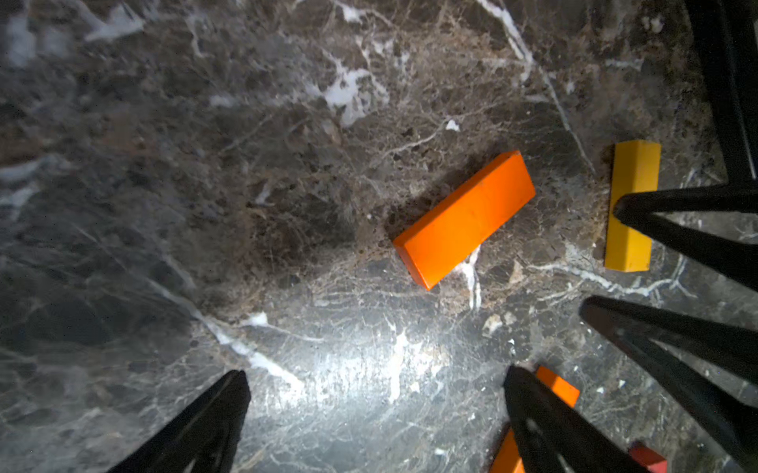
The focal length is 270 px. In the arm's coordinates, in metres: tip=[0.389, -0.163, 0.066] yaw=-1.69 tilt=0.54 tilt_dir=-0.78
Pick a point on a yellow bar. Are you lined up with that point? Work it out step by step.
Yellow bar: pixel (638, 155)
Going straight down, the gripper lands at: (340, 327)
Gap right in the picture ≈ 0.214 m
Gap up in the picture ≈ 0.095 m
Picture right, in the arm's axes = (cos(yaw), sin(yaw)) = (cos(-1.69), sin(-1.69)) = (-0.119, -0.993)
Picture up, in the arm's axes = (-sin(yaw), cos(yaw)) = (0.993, -0.119)
Move = gap right × picture right + gap up × picture up = 0.214 × (-0.119, -0.993) + 0.095 × (0.993, -0.119) = (0.069, -0.224) m
Target = tip + move = (0.389, -0.163) + (0.069, -0.224) = (0.458, -0.387) m
Length of the move = √(0.069² + (-0.224)²) = 0.234 m
Lined up (within 0.02 m)? 0.234 ≥ 0.02, so no
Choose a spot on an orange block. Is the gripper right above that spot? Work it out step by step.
Orange block: pixel (438, 242)
Going straight down, the gripper lands at: (340, 327)
Gap right in the picture ≈ 0.049 m
Gap up in the picture ≈ 0.042 m
Picture right, in the arm's axes = (cos(yaw), sin(yaw)) = (cos(-1.69), sin(-1.69)) = (-0.119, -0.993)
Picture up, in the arm's axes = (-sin(yaw), cos(yaw)) = (0.993, -0.119)
Move = gap right × picture right + gap up × picture up = 0.049 × (-0.119, -0.993) + 0.042 × (0.993, -0.119) = (0.036, -0.054) m
Target = tip + move = (0.389, -0.163) + (0.036, -0.054) = (0.425, -0.217) m
Length of the move = √(0.036² + (-0.054)²) = 0.065 m
Lined up (within 0.02 m)? 0.065 ≥ 0.02, so no
